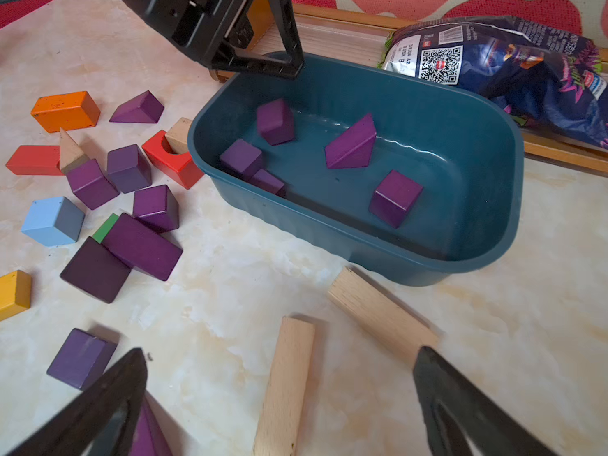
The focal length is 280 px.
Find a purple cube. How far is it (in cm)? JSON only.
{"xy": [397, 192], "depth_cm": 22.7}
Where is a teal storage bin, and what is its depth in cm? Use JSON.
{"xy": [449, 140], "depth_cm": 26.1}
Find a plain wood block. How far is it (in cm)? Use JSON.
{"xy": [279, 418], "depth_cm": 16.8}
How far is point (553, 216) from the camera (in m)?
0.241
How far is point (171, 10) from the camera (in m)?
0.134
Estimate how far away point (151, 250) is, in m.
0.230
